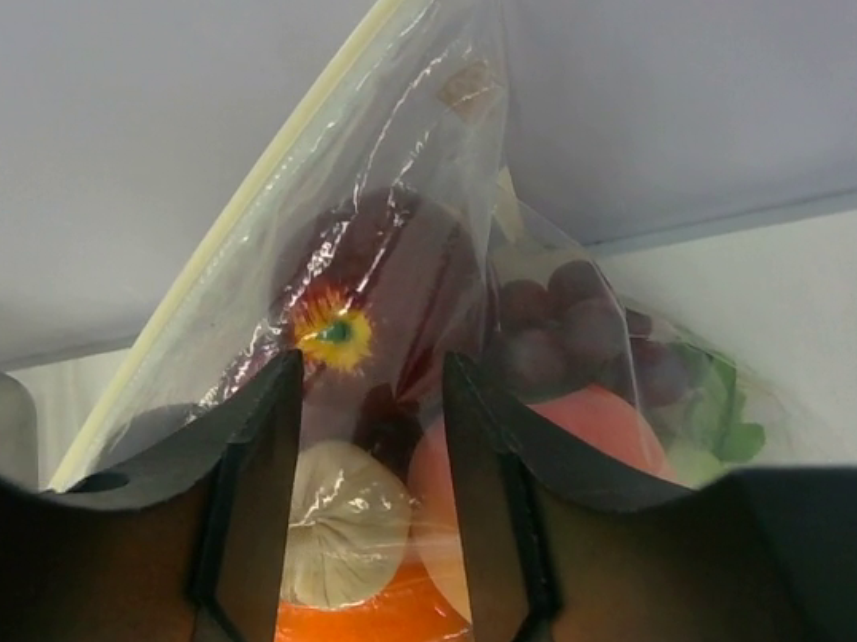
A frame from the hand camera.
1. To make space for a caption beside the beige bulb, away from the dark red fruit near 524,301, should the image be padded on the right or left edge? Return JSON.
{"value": "left"}
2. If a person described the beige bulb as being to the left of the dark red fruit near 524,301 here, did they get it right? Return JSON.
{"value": "yes"}
